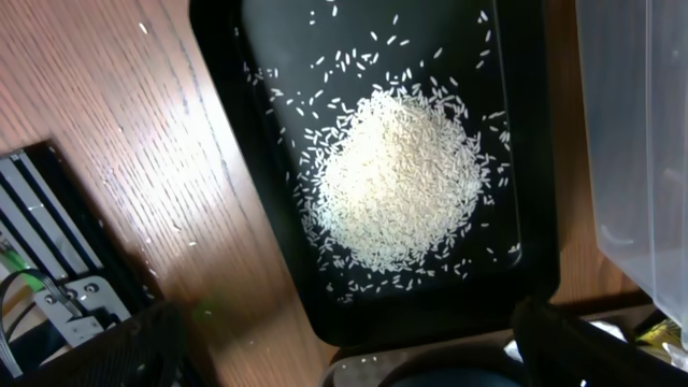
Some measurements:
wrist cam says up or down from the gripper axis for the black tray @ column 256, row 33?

up

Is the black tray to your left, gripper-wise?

yes

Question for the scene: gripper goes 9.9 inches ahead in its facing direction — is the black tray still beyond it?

no

